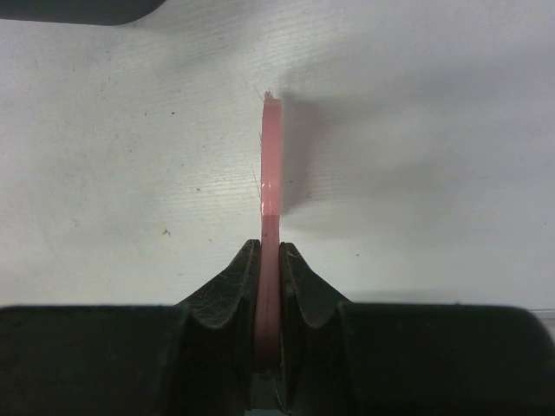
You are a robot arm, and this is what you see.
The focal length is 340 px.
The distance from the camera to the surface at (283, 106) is 274 millimetres.
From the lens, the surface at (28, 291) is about 408 millimetres away.
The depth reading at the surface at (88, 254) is 368 millimetres.
